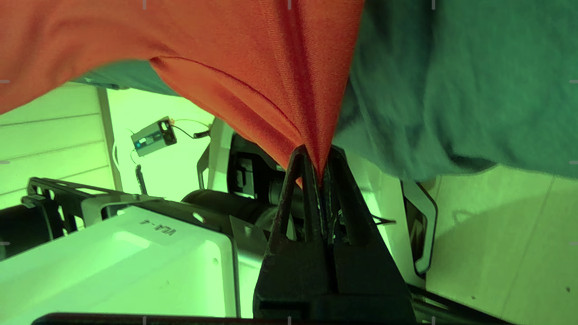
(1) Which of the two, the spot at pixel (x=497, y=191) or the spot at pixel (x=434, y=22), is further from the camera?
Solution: the spot at pixel (x=497, y=191)
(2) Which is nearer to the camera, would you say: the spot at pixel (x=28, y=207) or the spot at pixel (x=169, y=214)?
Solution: the spot at pixel (x=169, y=214)
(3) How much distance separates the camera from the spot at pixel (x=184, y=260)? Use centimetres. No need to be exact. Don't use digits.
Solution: thirty-one centimetres
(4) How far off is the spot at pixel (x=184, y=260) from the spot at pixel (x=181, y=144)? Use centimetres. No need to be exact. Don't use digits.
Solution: ninety-three centimetres
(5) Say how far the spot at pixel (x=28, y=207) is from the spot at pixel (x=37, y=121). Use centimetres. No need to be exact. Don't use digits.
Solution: ninety-two centimetres
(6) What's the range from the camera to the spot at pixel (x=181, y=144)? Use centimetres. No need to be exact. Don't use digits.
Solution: one hundred seventeen centimetres
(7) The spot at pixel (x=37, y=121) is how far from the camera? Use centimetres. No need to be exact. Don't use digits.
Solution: one hundred eighteen centimetres
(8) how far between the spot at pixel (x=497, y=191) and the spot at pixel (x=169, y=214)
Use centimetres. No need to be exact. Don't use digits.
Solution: sixty-six centimetres
